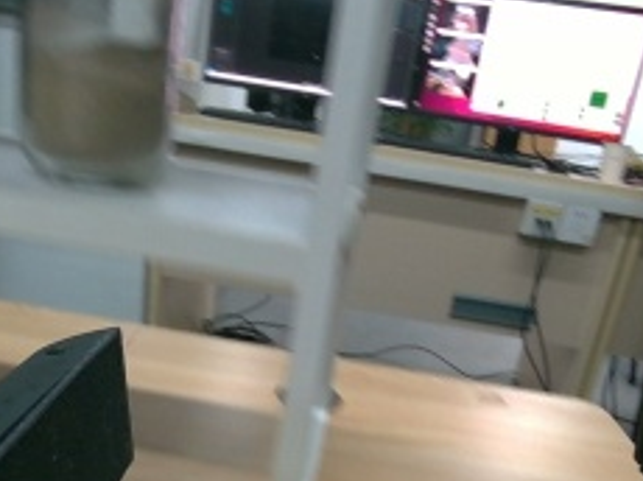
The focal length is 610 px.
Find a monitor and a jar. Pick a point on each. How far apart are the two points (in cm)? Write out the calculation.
Monitor: at (532, 57), depth ≈ 162.5 cm
Jar: at (96, 102), depth ≈ 22.0 cm
Gap across the image ≈ 87.7 cm
Depth gap = 162.5 − 22.0 = 140.5 cm
Straight-line distance = √(gap across the image² + depth gap²) = √(87.7² + 140.5²) = 165.6 cm
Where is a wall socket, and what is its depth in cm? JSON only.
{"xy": [566, 222], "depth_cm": 138.0}
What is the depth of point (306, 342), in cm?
17.6
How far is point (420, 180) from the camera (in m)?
1.366
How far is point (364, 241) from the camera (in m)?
1.441
